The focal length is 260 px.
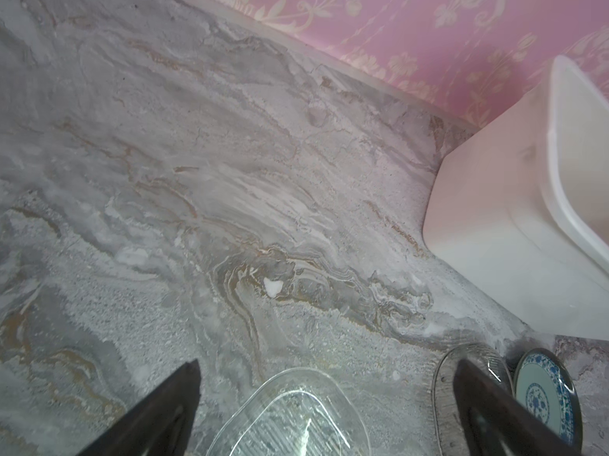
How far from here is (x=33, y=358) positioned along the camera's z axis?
0.212 metres

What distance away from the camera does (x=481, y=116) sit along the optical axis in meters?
0.487

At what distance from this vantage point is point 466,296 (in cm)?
36.9

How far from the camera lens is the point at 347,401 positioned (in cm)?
27.7

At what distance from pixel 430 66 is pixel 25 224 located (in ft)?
1.732

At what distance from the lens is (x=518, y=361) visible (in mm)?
372

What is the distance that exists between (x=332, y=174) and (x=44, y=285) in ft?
0.950

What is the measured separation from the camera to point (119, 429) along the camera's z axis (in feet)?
0.230

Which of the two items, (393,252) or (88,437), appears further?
(393,252)

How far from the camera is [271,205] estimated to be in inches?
12.01

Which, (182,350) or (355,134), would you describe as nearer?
(182,350)

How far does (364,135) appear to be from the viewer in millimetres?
380

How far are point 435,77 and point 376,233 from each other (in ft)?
0.956

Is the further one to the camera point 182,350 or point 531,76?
point 531,76

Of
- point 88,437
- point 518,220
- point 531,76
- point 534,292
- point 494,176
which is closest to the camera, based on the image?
point 88,437

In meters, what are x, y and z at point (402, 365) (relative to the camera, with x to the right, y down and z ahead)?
(0.119, 0.155, 0.307)

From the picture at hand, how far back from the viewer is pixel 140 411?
75 millimetres

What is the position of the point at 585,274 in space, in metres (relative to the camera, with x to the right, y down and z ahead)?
(0.281, 0.043, 0.236)

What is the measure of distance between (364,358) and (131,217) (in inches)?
10.80

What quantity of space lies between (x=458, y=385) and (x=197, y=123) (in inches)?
12.49

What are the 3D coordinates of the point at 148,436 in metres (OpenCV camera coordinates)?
(-0.041, 0.052, 0.074)

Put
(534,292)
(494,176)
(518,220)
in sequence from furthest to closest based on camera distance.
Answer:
1. (534,292)
2. (494,176)
3. (518,220)

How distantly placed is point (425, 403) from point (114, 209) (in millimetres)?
386
